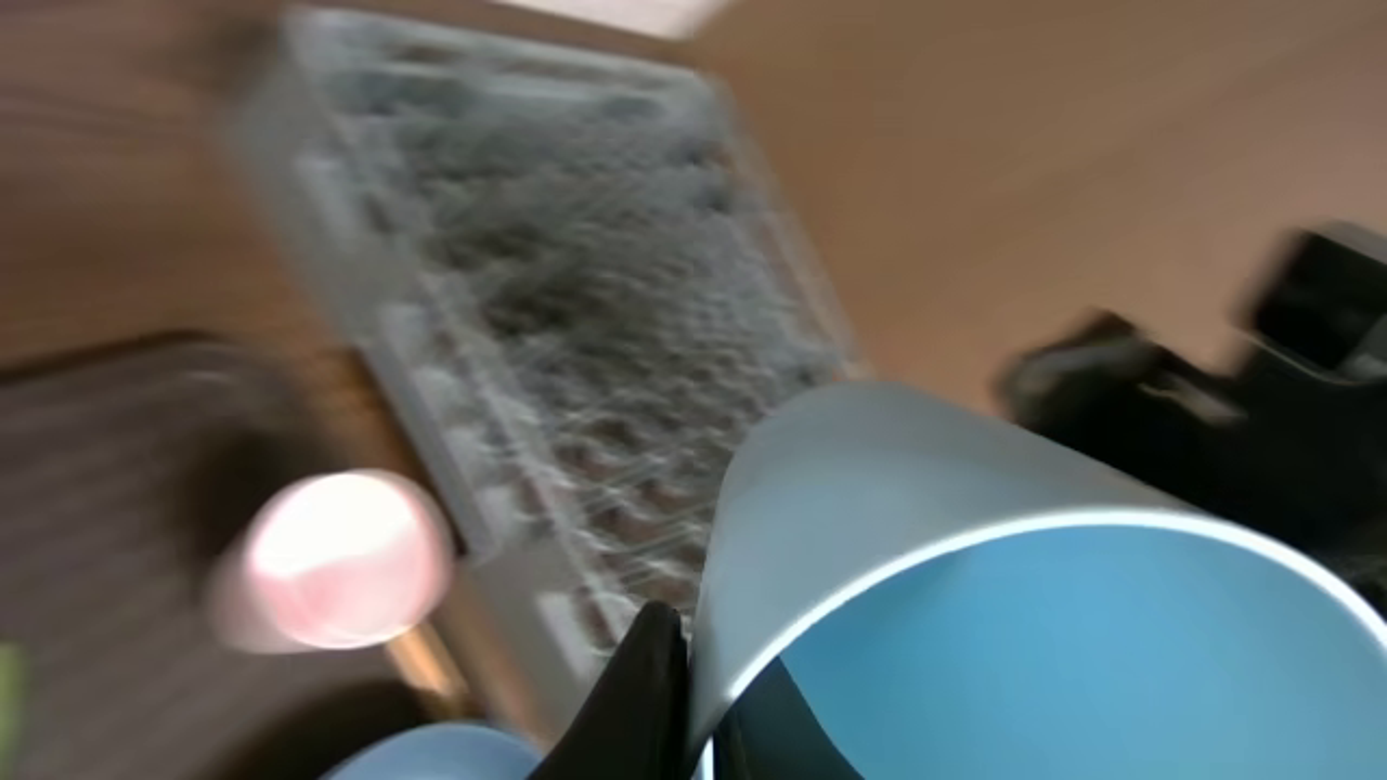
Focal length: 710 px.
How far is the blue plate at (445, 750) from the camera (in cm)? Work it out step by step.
Physical size ≈ 9.0 cm
Opposite edges: (365, 751), (536, 751)
Apparent size = 536 - 365 = 171 px
Distance = focal length * physical size / apparent size = 710 * 9.0 / 171 = 37.4 cm
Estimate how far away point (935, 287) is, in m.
0.91
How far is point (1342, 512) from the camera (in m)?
0.23
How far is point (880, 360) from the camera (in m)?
0.97
